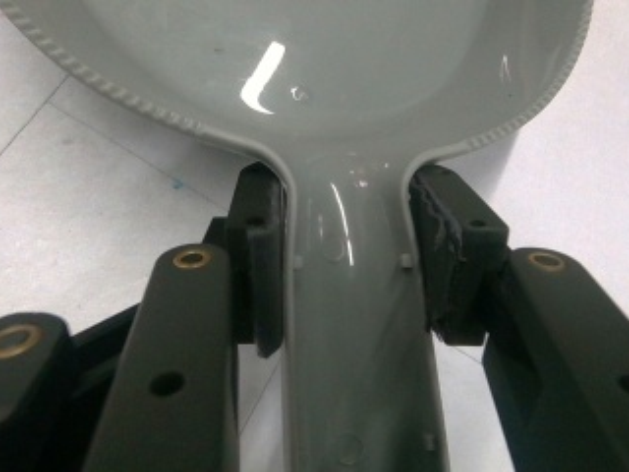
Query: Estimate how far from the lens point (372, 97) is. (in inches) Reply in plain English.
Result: The camera is separated from point (372, 97) by 5.0 in.
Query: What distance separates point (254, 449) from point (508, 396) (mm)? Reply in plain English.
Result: Going straight from point (254, 449) to point (508, 396) covers 68 mm.
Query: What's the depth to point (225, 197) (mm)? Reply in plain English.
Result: The depth of point (225, 197) is 124 mm.
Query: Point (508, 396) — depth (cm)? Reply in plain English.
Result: From where the picture was taken, point (508, 396) is about 7.5 cm away.
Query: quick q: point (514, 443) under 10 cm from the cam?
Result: Yes.
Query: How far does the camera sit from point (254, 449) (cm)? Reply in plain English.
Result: Looking through the camera, point (254, 449) is about 11.1 cm away.
